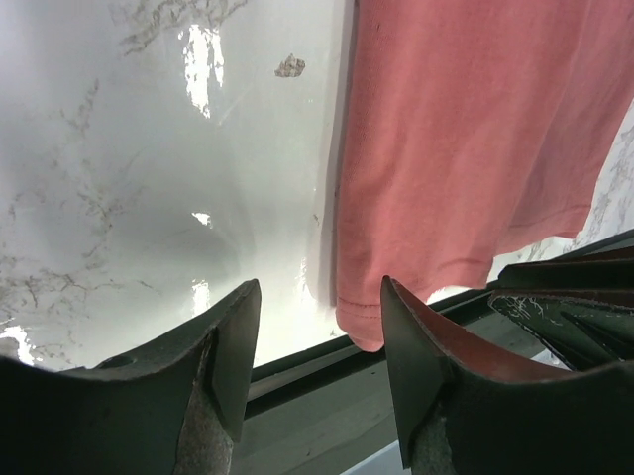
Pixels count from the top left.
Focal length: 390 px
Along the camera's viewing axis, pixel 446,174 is 18.2 cm out.
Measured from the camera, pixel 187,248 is 14.0 cm away.
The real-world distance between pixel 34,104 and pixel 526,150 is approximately 21.9 cm.
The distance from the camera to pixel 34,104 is 9.6 cm.
